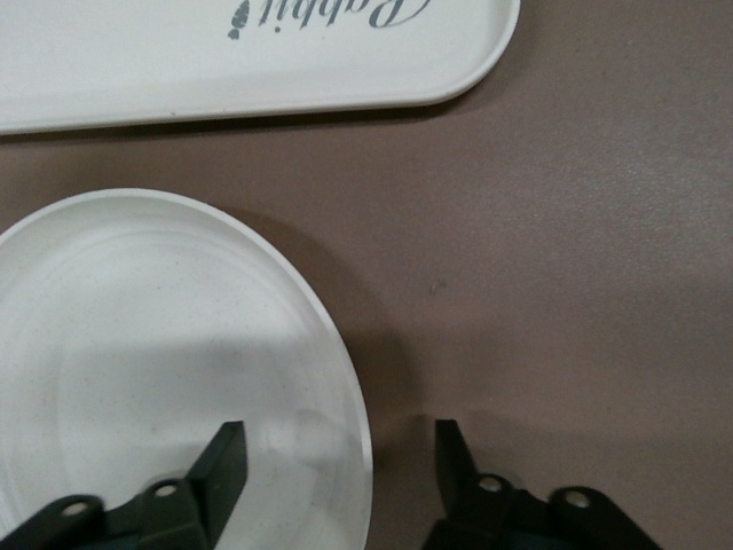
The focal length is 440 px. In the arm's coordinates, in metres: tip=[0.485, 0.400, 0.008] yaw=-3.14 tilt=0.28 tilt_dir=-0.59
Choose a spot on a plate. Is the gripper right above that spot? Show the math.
Plate: pixel (156, 325)
Spot straight below the gripper: (340, 438)
Gap right in the picture: about -0.076 m
Gap up in the picture: about 0.041 m
Picture right, in the arm's axes = (cos(yaw), sin(yaw)) = (cos(-3.14), sin(-3.14)) = (-1.000, -0.002)
Picture up, in the arm's axes = (-sin(yaw), cos(yaw)) = (0.002, -1.000)
Move = gap right * picture right + gap up * picture up = -0.076 * (-1.000, -0.002) + 0.041 * (0.002, -1.000) = (0.076, -0.041) m
Target = tip + move = (0.485, 0.400) + (0.076, -0.041) = (0.561, 0.359) m
Distance to move = sqrt(0.076^2 + (-0.041)^2) = 0.086 m
Lined up (within 0.02 m)? 0.086 >= 0.02, so no
